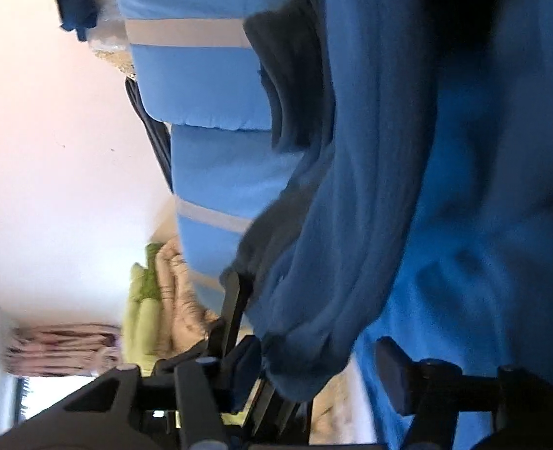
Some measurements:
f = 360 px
(1) Could you figure out which of the spot at pixel column 453, row 323 and the spot at pixel column 48, row 303 is farther away? Answer in a sentence.
Solution: The spot at pixel column 48, row 303 is further.
(2) Report the depth value at the spot at pixel column 208, row 204. Measure in millimetres. Tell me briefly.
Solution: 716 mm from the camera.
(3) Range to the spot at pixel column 2, row 306 (millimetres)? Tell me briefly.
Solution: Somewhere near 1622 mm.
(4) I need the actual distance from the spot at pixel column 453, row 323 to the spot at pixel column 2, row 306, not the on-screen one. Measure in millimetres. Tell me briefly.
Solution: Around 2240 mm, point to point.
(5) The spot at pixel column 310, row 22 is less than 440 mm from camera, true? (Y/N)
Solution: Y
(6) closer to camera: the spot at pixel column 74, row 284 or the spot at pixel column 47, row 139? Answer in a sentence.
Solution: The closer one is the spot at pixel column 47, row 139.
